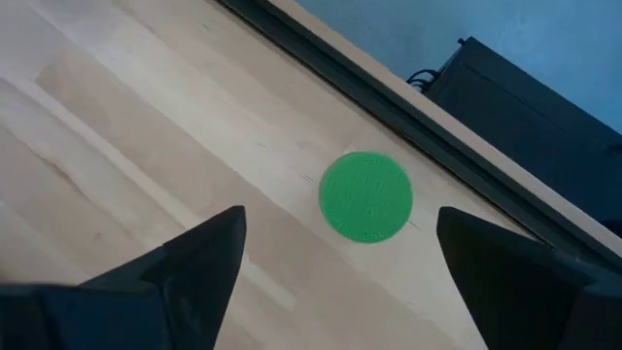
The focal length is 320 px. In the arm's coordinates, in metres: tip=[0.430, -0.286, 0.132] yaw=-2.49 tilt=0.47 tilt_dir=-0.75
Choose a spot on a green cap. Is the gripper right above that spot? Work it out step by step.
Green cap: pixel (366, 195)
Going straight down, the gripper lands at: (341, 222)
Offset right in the image ≈ 0.011 m
Offset up in the image ≈ 0.013 m
Image right, in the arm's axes = (cos(yaw), sin(yaw)) = (cos(-2.49), sin(-2.49)) = (-0.795, -0.606)
Image up, in the arm's axes = (-sin(yaw), cos(yaw)) = (0.606, -0.795)
Move = offset right × image right + offset up × image up = 0.011 × (-0.795, -0.606) + 0.013 × (0.606, -0.795) = (-0.001, -0.017) m
Goal = tip + move = (0.430, -0.286) + (-0.001, -0.017) = (0.429, -0.303) m
Distance to move = √((-0.001)² + (-0.017)²) = 0.017 m
Lined up (within 0.02 m)? 0.017 < 0.02, so yes
